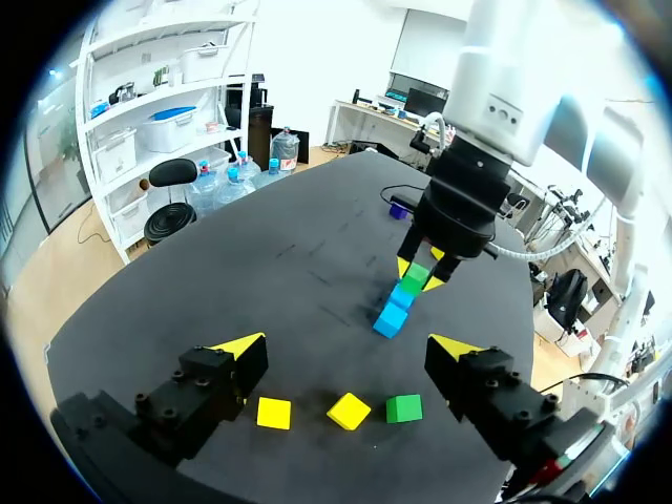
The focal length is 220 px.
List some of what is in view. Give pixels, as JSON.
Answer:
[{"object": "purple cube", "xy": [397, 210]}]

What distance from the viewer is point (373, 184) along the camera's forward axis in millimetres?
582

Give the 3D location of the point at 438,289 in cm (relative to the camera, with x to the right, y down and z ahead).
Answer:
(16.0, 5.7, 35.7)

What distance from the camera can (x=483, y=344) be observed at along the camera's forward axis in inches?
11.40

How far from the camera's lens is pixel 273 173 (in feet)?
4.092

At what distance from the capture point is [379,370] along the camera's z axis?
24.3cm

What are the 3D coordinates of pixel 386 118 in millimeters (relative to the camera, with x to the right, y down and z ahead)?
(457, -1547, 2096)

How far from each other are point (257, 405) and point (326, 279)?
7.84 inches

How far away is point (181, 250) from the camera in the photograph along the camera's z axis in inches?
11.54

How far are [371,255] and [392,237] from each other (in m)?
0.078

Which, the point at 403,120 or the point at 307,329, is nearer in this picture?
the point at 307,329

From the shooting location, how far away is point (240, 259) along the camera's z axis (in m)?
0.313

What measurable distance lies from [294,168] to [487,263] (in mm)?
2050

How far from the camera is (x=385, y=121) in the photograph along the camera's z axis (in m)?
2.762

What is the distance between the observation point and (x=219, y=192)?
106.6cm

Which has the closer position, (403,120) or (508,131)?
(508,131)

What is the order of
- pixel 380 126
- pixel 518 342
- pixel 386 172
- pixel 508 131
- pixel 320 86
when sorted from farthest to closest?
pixel 380 126 > pixel 320 86 > pixel 386 172 > pixel 518 342 > pixel 508 131

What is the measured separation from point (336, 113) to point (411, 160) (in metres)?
1.247
